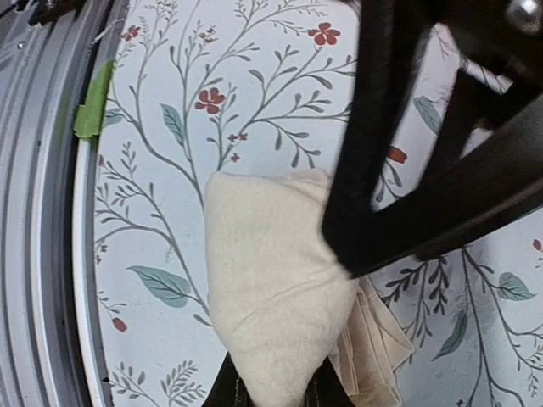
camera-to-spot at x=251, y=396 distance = 0.062 m
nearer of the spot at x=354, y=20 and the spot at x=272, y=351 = The spot at x=272, y=351
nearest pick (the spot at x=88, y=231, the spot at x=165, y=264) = The spot at x=165, y=264
